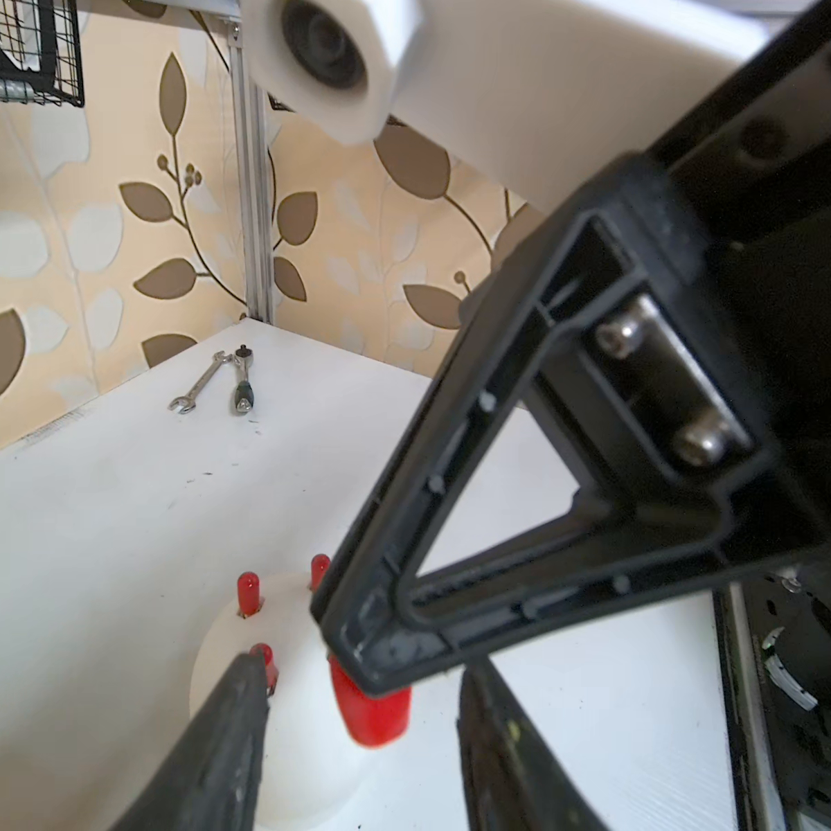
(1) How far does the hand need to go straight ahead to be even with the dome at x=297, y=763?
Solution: 2.6 in.
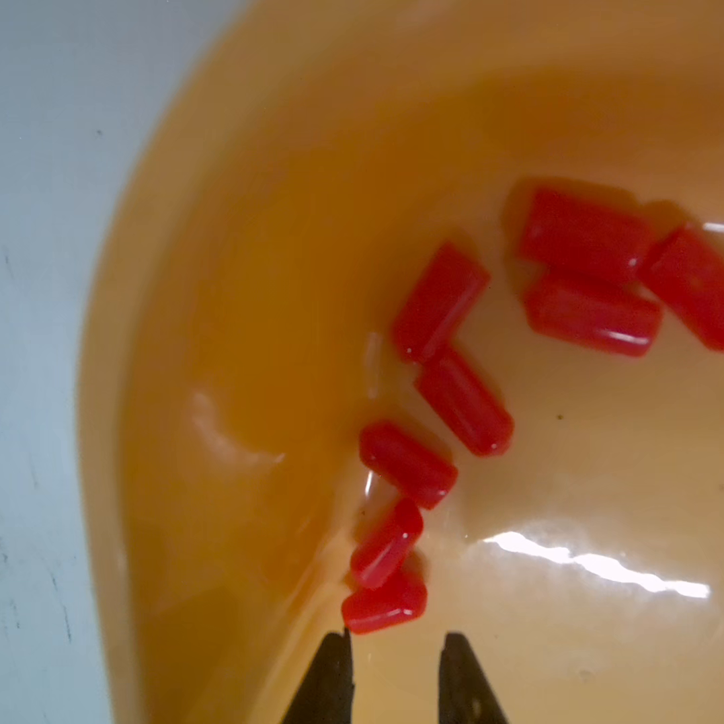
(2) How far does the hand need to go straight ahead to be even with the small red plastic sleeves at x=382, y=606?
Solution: 0.9 in.
